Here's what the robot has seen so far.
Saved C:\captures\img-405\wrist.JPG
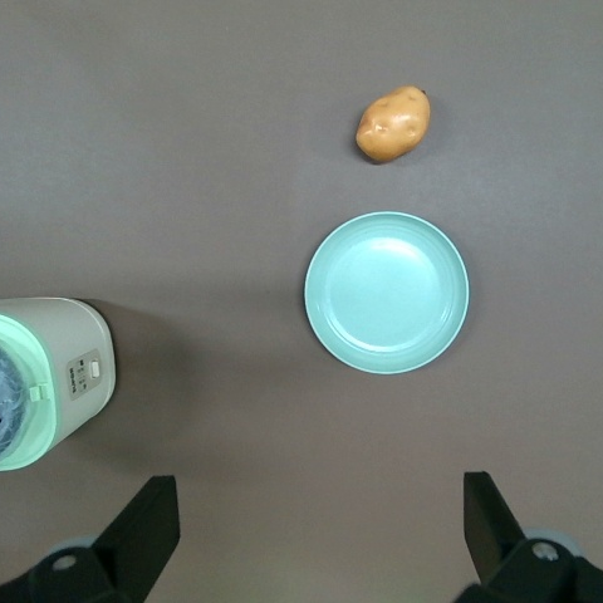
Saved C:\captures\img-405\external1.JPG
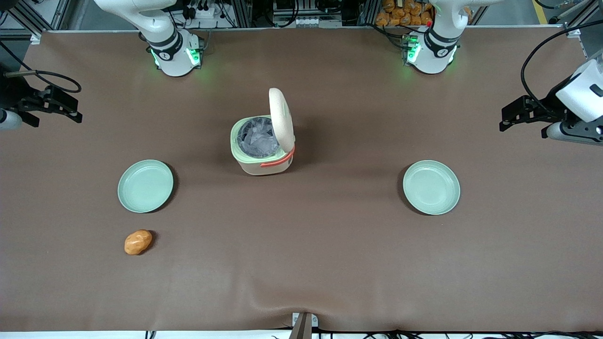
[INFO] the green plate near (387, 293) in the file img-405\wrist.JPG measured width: 20 cm
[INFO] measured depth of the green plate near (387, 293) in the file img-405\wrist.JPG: 60 cm
